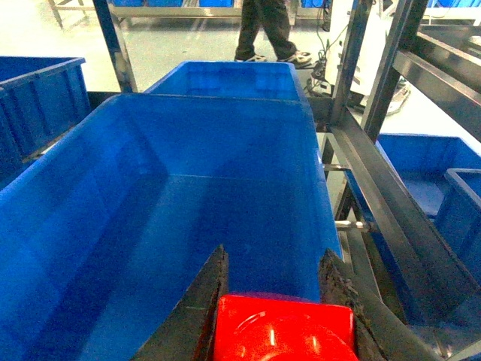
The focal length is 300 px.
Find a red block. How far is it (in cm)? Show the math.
Position in the image: (258, 329)
Edges: (216, 327), (352, 327)
Size in pixels = 352 − 216 = 136 px
True size ≈ 3.1 cm
Depth = focal length × true size ÷ size in pixels = 300 × 3.1 ÷ 136 = 6.8 cm
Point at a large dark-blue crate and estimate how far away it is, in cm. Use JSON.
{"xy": [114, 219], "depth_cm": 49.8}
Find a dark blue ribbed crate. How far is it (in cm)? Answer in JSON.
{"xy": [458, 221], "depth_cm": 62.7}
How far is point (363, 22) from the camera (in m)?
0.769
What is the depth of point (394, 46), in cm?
76.3
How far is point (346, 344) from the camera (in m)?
0.067
